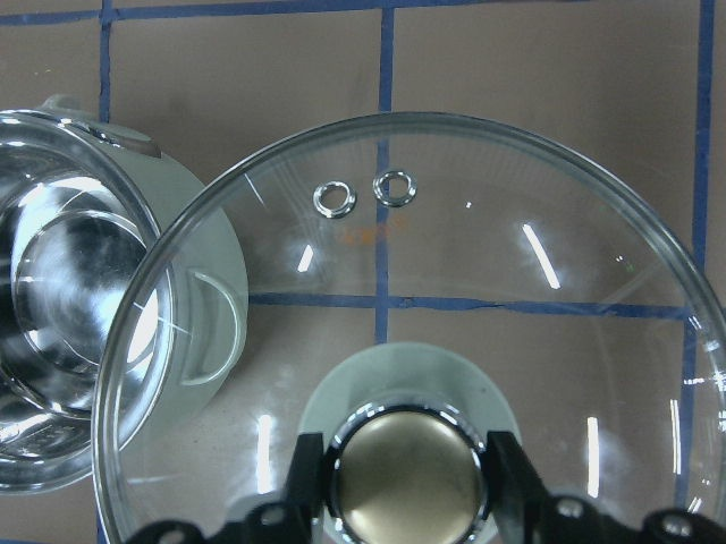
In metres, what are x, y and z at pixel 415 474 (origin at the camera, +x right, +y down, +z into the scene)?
(0.013, 0.053, 0.138)

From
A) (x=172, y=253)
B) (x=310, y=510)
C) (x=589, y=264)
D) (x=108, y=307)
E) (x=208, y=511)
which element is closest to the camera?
(x=310, y=510)

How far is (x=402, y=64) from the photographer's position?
1.357 feet

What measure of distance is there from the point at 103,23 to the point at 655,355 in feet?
1.712

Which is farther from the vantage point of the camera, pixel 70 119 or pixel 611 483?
pixel 611 483

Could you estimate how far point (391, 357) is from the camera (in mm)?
165

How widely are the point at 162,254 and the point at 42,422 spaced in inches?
9.59

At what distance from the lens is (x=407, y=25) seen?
412 mm

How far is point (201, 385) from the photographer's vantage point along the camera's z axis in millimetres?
357

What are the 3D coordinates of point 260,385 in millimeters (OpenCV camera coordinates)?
(-87, 95, 439)

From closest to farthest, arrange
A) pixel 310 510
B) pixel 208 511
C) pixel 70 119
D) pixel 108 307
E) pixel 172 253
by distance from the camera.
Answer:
pixel 310 510 → pixel 172 253 → pixel 70 119 → pixel 108 307 → pixel 208 511

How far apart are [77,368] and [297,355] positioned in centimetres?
17.1

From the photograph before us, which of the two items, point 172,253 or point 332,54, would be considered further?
point 332,54

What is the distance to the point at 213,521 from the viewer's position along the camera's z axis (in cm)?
44.3

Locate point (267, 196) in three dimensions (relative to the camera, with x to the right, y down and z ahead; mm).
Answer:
(-41, -31, 219)

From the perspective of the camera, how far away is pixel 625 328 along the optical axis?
39.7cm

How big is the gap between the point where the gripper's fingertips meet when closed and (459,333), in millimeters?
262

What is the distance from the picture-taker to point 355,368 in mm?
166

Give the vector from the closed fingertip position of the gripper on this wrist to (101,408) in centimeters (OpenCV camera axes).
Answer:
(-11.3, -0.5, 4.2)

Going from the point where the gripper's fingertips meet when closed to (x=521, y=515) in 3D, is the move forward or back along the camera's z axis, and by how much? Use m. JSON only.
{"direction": "back", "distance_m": 0.041}

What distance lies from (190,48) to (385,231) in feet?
0.741

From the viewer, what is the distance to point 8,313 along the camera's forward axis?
1.361 feet

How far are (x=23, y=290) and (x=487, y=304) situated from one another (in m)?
0.365

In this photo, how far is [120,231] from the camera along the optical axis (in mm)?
403

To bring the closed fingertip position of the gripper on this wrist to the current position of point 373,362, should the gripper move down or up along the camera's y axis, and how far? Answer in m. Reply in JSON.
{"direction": "up", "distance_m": 0.029}

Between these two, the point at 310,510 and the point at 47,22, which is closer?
the point at 310,510

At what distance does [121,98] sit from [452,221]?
29.9cm
